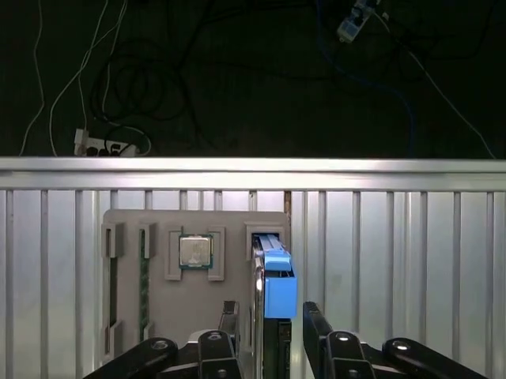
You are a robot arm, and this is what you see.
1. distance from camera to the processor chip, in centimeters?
33.7 centimeters
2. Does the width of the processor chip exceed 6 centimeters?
no
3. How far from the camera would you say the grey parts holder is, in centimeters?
34.9 centimeters
